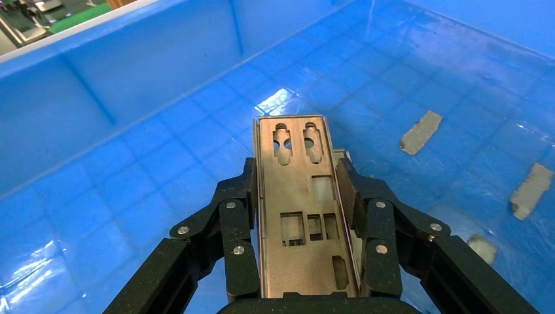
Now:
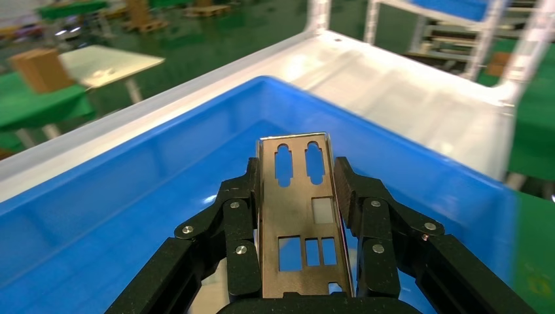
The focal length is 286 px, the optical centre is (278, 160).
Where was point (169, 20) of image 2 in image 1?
out of view
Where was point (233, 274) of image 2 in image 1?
on the gripper
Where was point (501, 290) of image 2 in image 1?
on the gripper
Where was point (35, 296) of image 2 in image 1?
[93, 181]
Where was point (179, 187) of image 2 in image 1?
[263, 69]
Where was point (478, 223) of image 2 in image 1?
out of view
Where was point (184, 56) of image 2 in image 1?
out of view
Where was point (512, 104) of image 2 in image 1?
out of view
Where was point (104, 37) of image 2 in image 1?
out of view
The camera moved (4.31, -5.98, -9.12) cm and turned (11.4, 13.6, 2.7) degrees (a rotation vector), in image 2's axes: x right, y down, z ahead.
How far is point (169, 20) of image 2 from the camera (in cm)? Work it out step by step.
Match in image 1: out of view, so can't triangulate
Depth by eye ≈ 376.1 cm
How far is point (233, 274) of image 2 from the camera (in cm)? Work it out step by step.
Match in image 1: it moves with the camera, so can't triangulate
Depth by eye ≈ 8.3 cm
